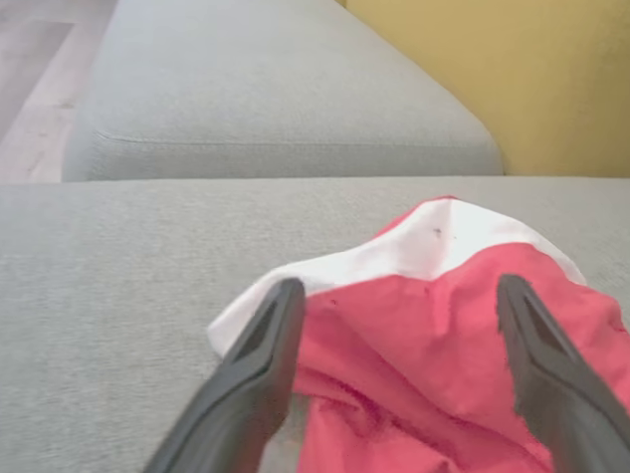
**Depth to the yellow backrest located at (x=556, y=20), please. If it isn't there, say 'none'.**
24.1 in

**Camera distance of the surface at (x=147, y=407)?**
8.8 in

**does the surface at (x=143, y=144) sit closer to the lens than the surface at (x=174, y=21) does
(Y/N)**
Y

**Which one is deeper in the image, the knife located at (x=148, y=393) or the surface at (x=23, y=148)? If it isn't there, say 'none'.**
none

